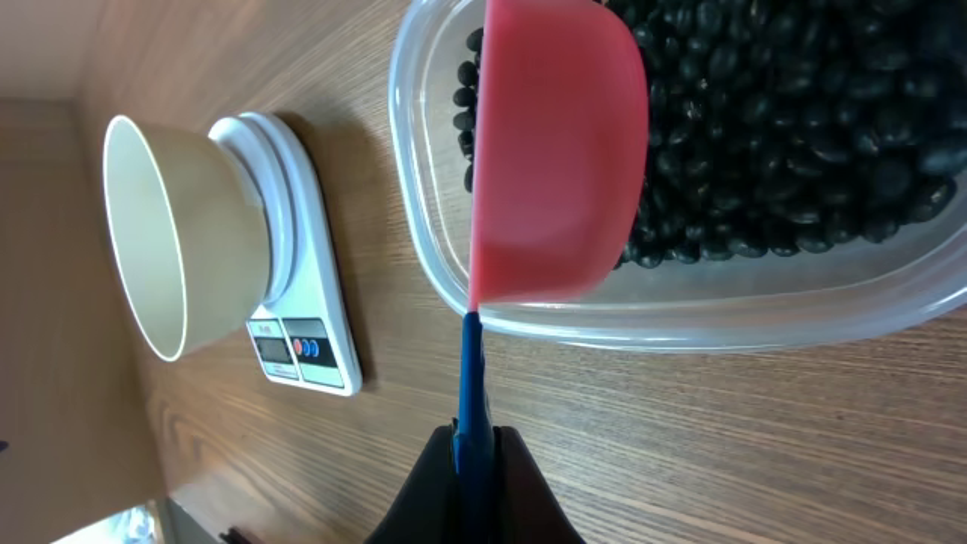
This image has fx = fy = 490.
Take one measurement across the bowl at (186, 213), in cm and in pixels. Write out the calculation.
Real size: about 13.6 cm
Edge pixels: (166, 127), (211, 340)
Apparent size = sqrt((211 - 166)^2 + (340 - 127)^2) = 218 px
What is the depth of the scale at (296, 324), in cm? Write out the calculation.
Real size: about 21.5 cm
Edge pixels: (251, 112), (312, 389)
Apparent size = sqrt((312 - 251)^2 + (389 - 112)^2) = 284 px
Depth = focal length * real size / apparent size = 490 * 21.5 / 284 = 37.1 cm
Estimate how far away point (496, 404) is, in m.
0.27
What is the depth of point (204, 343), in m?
0.32
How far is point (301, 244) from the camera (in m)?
0.34
